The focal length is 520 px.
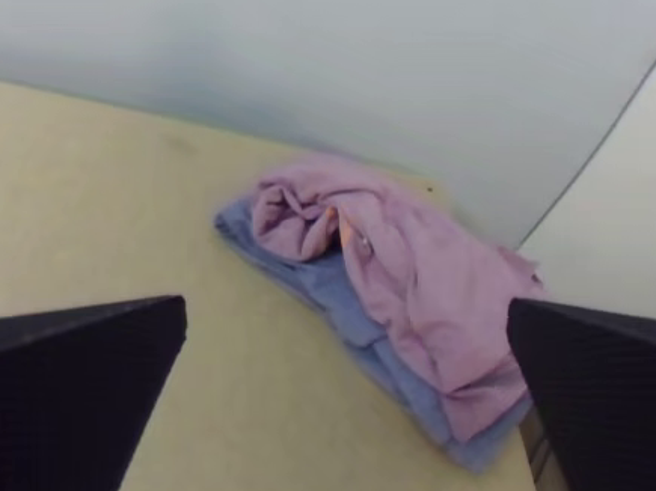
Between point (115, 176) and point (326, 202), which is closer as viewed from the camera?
point (326, 202)

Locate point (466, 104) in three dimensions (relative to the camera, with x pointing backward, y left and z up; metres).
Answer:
(-0.625, -0.176, 0.177)

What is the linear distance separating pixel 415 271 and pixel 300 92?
0.307 meters

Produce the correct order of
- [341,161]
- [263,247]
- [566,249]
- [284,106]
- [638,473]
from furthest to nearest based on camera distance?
[566,249], [284,106], [341,161], [263,247], [638,473]

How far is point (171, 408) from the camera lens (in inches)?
12.93

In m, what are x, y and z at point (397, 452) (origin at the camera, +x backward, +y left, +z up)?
(-0.365, -0.050, -0.157)

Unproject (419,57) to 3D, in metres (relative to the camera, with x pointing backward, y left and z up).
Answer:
(-0.564, -0.106, 0.215)

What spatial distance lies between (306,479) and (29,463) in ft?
0.988

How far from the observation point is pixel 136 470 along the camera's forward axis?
0.291 meters

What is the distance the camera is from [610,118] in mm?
673

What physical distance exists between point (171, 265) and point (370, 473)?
0.221m

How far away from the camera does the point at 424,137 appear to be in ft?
2.154

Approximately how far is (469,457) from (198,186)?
0.331 meters

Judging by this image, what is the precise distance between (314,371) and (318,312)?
5.6 cm

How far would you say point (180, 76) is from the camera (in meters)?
0.540

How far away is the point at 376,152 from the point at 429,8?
0.685 feet

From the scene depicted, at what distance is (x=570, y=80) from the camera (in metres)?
0.612

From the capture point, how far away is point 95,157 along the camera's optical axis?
44.6 cm

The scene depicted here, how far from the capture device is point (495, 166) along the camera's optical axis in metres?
0.715

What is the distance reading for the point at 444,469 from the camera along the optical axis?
366 mm

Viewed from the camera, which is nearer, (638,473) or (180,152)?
(638,473)

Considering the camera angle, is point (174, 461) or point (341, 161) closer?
point (174, 461)

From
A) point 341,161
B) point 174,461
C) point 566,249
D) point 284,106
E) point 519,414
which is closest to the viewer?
point 174,461
